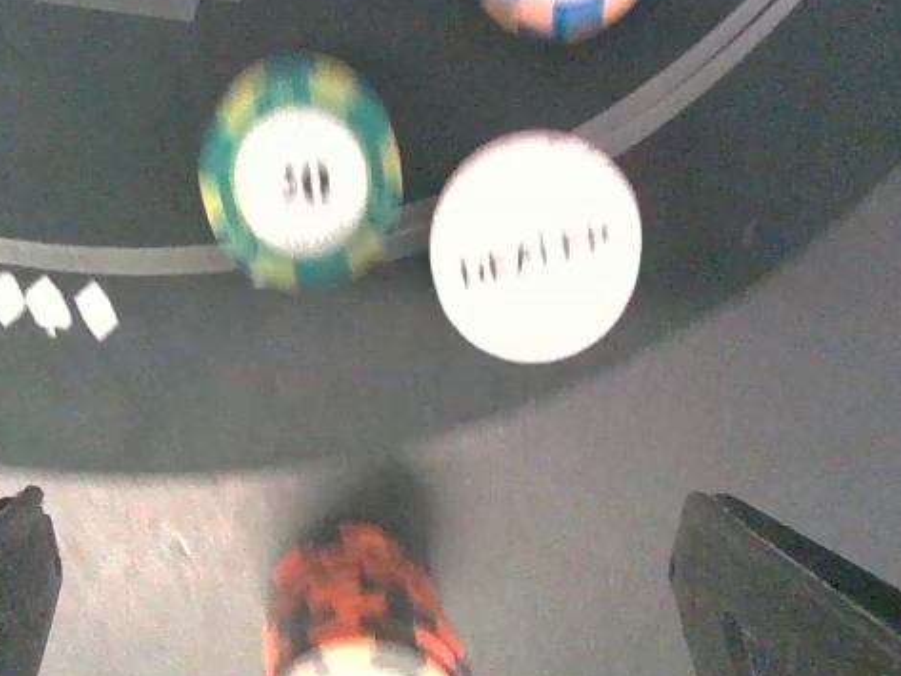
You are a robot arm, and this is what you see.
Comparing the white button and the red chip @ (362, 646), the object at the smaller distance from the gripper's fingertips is the red chip.
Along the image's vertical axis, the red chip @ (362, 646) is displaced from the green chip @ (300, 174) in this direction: down.
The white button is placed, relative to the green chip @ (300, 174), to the right in this shot.
